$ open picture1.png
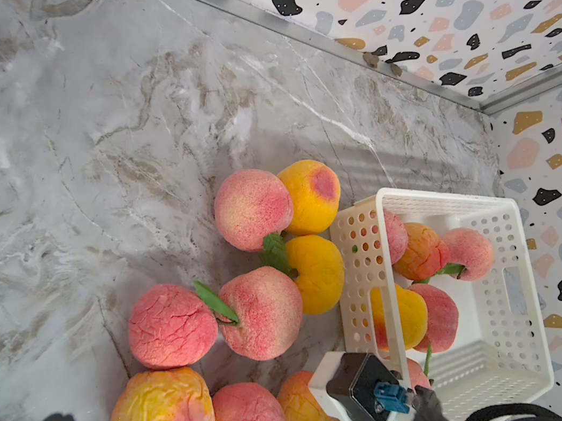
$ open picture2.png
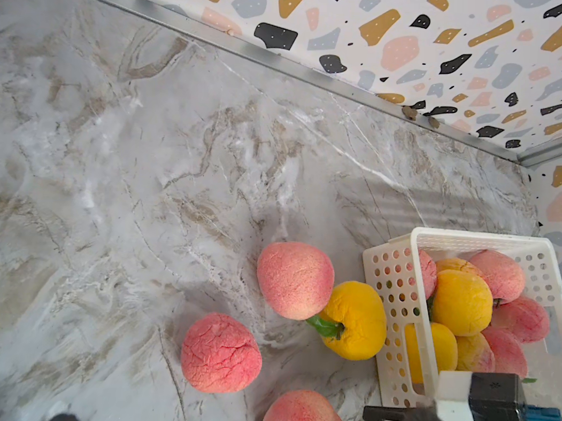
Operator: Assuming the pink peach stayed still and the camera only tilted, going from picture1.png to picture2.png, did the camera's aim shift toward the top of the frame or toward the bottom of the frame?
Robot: Toward the top of the frame.
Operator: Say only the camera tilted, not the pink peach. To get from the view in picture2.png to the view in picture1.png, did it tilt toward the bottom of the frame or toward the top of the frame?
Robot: Toward the bottom of the frame.
